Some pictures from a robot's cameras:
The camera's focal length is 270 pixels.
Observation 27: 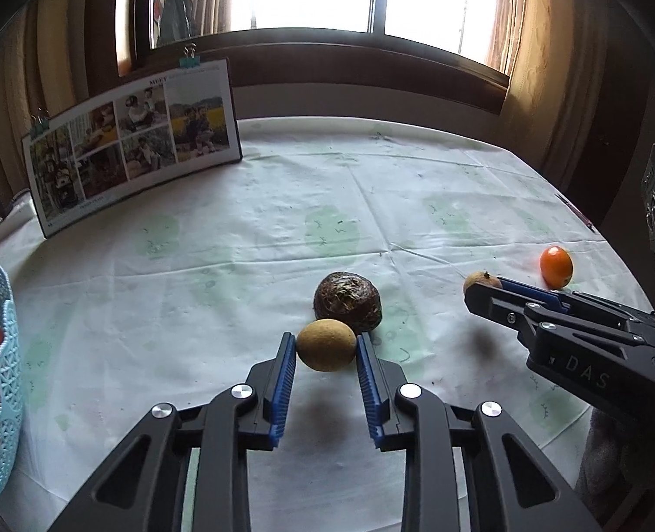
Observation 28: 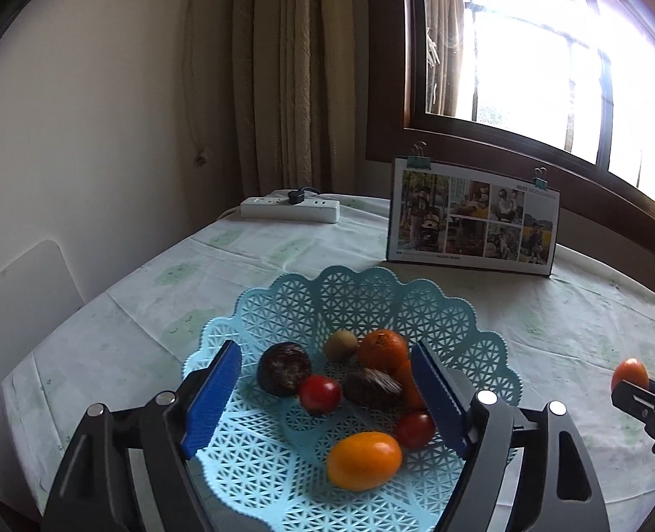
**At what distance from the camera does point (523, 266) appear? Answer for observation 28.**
about 33.7 centimeters

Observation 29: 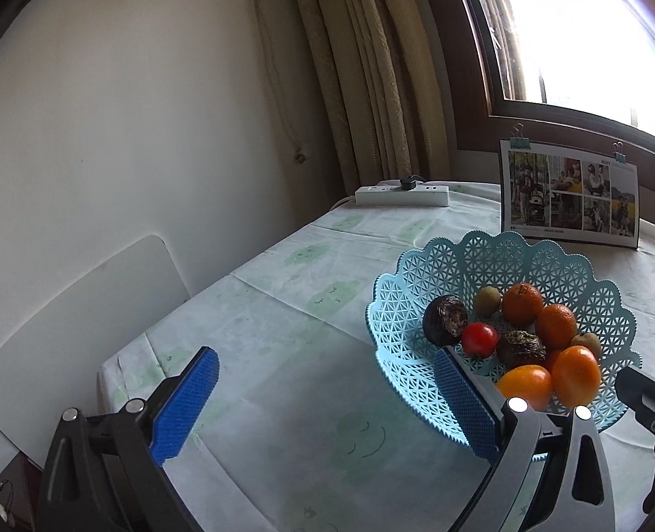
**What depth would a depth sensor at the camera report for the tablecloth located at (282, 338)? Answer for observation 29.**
about 24.9 centimeters

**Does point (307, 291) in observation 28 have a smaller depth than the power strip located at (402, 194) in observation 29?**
yes

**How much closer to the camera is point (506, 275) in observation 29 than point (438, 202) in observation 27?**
4.7 centimeters

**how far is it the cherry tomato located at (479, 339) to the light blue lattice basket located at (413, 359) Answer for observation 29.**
about 5.1 centimeters

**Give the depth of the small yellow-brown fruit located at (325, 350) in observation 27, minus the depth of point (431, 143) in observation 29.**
-57.8 centimeters

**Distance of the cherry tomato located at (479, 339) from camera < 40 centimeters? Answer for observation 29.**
yes

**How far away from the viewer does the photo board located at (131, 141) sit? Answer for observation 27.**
about 22.5 centimeters

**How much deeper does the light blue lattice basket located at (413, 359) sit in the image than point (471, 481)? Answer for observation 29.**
about 7.6 centimeters

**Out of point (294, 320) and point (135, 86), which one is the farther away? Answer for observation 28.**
point (135, 86)

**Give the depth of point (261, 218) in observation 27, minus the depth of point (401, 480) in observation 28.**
10.4 centimeters

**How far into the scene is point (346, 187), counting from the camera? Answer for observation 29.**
about 86.8 centimeters

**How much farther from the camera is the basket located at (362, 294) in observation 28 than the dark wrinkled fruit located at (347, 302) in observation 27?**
9.8 centimeters

